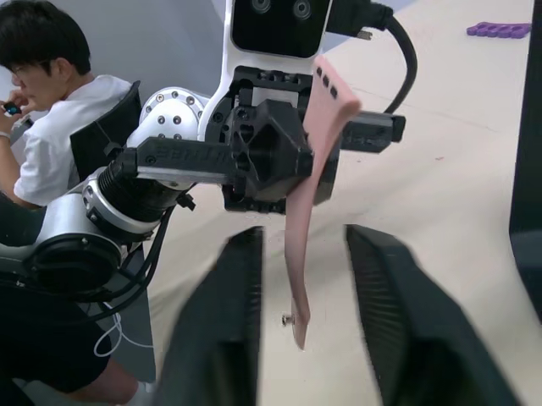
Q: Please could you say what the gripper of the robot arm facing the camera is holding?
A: It is holding a long, thin pink strip with small holes near its top end.
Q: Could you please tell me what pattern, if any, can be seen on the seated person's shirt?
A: None, it looks plain
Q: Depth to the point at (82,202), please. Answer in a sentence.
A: The point at (82,202) sits 26.3cm from the camera.
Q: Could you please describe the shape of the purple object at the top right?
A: A long, narrow strip
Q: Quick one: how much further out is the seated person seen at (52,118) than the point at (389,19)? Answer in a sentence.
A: Measured from the camera, the seated person seen at (52,118) sits behind the point at (389,19) by 72.6cm.
